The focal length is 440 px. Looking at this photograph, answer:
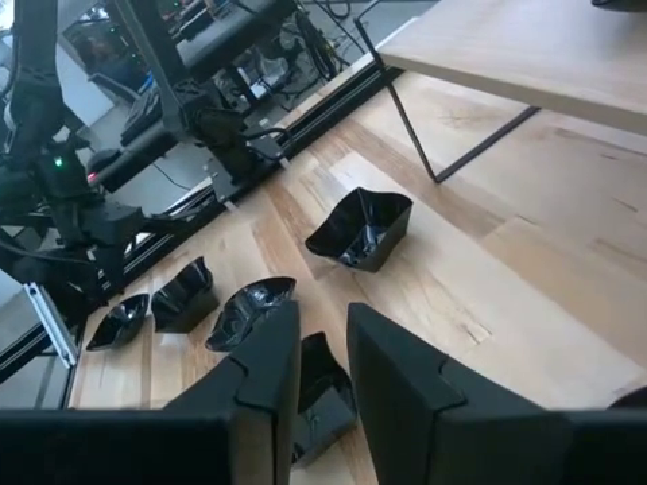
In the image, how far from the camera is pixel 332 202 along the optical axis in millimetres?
532

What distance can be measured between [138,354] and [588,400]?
0.47 m

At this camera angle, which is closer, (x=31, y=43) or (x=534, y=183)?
(x=534, y=183)

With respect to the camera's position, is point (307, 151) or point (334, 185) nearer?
point (334, 185)

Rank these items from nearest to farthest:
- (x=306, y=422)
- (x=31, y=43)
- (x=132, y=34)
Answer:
(x=306, y=422) → (x=31, y=43) → (x=132, y=34)

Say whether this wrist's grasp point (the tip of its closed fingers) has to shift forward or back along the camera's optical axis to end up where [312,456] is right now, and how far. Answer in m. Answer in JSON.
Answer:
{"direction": "forward", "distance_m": 0.190}

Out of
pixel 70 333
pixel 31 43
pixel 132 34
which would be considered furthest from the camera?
pixel 70 333

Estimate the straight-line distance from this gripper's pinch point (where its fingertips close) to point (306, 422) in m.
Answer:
0.23

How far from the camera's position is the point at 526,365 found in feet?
0.93

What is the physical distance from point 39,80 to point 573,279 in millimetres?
555

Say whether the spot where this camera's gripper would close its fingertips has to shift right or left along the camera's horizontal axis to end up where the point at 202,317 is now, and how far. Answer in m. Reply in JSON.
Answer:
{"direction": "left", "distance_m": 0.142}

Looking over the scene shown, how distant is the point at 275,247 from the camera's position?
1.738 ft

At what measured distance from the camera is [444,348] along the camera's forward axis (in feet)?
1.05

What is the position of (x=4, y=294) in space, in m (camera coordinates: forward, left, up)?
(3.101, 2.444, -0.397)

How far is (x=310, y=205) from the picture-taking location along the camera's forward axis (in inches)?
21.79

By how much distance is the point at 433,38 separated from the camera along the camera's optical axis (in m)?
0.33

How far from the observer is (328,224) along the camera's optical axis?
44.5 cm

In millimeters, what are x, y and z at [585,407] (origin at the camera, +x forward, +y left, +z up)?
(252, -143, -91)

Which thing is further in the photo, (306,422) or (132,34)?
(132,34)

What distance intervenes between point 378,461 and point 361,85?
2.218ft

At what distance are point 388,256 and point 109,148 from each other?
3.019ft

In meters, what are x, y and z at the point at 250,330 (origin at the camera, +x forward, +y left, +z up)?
(0.420, 0.072, -0.086)

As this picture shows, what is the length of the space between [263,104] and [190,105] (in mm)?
2573

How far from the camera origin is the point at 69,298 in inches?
25.33

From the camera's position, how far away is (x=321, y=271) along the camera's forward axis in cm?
45.2

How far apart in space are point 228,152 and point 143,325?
28.0 centimetres

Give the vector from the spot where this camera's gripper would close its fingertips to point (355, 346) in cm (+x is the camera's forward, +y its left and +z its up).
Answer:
(-1.2, -0.7, -0.4)
